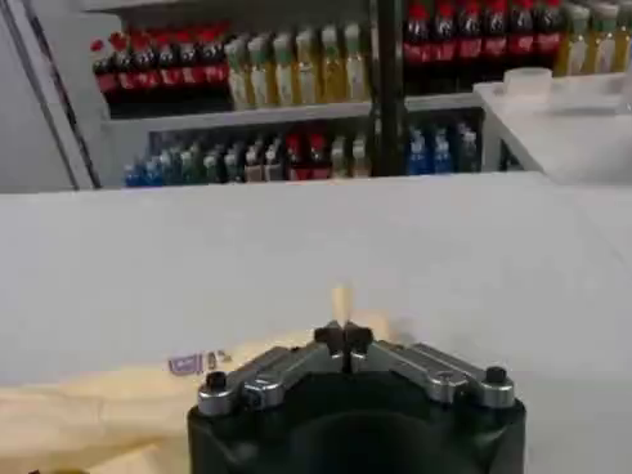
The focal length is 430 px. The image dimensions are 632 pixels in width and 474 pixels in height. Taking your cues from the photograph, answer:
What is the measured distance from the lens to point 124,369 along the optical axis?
33.3cm

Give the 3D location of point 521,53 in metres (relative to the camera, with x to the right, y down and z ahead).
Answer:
(0.583, -0.518, 1.186)

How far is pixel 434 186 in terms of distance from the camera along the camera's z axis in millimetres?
565

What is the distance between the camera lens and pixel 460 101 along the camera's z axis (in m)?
1.259

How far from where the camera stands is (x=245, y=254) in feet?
1.522

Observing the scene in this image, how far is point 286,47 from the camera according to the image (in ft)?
4.174

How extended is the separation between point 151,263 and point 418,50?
104.1 cm

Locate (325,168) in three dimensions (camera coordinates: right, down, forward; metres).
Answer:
(0.030, -0.223, 1.397)

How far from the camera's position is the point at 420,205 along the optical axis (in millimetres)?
521

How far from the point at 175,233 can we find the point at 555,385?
0.427 metres

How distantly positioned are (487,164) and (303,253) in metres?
0.859

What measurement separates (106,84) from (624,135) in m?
1.397

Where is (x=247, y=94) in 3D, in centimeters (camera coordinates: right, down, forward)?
(-21.0, -43.8, 133.1)

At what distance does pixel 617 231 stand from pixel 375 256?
25.2cm

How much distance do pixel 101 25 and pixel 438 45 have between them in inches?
49.31

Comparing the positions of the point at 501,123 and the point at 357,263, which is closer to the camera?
the point at 357,263

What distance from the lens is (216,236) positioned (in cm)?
50.6

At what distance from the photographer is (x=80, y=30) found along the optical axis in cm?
189.0

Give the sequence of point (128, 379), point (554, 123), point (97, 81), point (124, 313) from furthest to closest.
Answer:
point (97, 81), point (554, 123), point (124, 313), point (128, 379)

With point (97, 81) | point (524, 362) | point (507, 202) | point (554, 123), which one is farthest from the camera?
point (97, 81)

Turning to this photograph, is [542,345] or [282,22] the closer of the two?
[542,345]

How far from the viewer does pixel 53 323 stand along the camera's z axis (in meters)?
0.394
